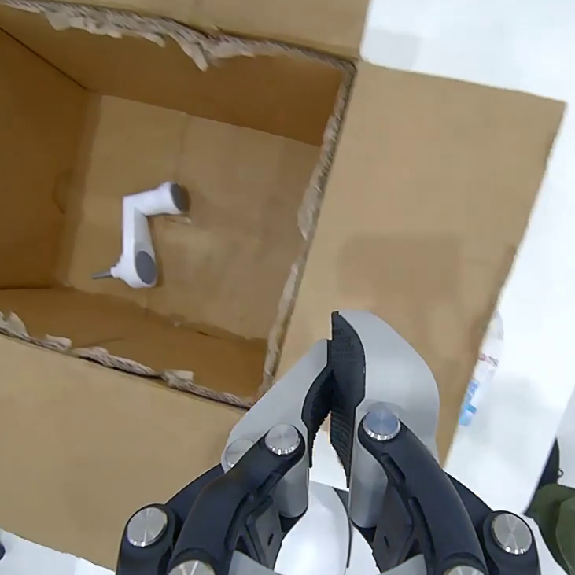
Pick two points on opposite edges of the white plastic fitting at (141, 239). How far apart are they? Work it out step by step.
Real size ≈ 10.7 cm
Edges: (125, 282), (164, 182)
Size in pixels = sqrt((164 - 125)^2 + (282 - 182)^2) = 107 px
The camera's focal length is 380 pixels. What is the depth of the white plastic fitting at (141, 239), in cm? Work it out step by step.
Distance = focal length * real size / size in pixels = 380 * 10.7 / 107 = 38.0 cm
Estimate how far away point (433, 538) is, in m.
0.065
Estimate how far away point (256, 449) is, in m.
0.085
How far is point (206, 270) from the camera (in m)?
0.403
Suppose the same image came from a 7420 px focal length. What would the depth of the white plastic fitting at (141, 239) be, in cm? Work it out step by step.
Distance = focal length * real size / size in pixels = 7420 * 10.7 / 107 = 742.0 cm
